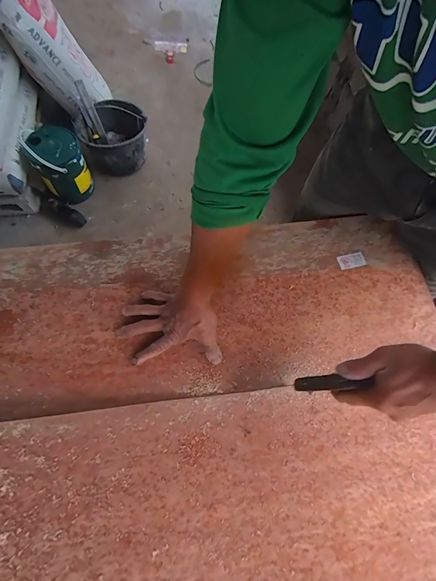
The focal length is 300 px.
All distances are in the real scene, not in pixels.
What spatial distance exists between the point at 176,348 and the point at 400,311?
40.0cm

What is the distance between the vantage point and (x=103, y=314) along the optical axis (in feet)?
1.695

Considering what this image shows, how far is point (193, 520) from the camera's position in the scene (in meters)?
0.405

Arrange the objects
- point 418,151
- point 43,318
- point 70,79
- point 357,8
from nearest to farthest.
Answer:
point 357,8 → point 418,151 → point 43,318 → point 70,79

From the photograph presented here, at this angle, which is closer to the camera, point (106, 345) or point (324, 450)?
point (324, 450)

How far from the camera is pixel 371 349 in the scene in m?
0.510

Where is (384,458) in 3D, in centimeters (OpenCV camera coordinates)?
(24.7, 25.0, 45.1)

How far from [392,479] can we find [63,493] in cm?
46.0

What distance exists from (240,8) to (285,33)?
0.125ft

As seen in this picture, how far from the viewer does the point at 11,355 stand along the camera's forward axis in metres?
0.486

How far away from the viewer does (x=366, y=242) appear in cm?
58.8

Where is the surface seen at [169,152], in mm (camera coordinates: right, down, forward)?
(-219, -623, 1374)

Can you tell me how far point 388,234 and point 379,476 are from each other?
42.1 cm

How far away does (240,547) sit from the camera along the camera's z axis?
39.8cm

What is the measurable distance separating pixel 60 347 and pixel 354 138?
58.3 cm

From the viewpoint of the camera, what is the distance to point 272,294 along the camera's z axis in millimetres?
544

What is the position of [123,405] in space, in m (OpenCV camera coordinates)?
(-0.142, 0.173, 0.457)

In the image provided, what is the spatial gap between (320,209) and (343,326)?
26.9cm

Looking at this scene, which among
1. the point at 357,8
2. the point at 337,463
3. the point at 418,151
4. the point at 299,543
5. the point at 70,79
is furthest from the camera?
the point at 70,79

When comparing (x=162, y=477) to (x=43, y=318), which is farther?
(x=43, y=318)

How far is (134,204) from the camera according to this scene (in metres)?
1.235

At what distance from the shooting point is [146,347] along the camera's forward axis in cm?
48.6

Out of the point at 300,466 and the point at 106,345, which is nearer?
the point at 300,466
